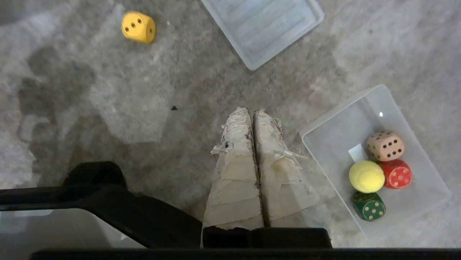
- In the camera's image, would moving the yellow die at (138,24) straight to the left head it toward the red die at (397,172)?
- No
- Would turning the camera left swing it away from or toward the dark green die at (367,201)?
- Away from
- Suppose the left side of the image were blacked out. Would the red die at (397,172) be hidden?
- No
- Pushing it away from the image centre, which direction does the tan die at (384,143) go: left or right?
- Right
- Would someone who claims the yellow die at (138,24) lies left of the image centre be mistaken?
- No
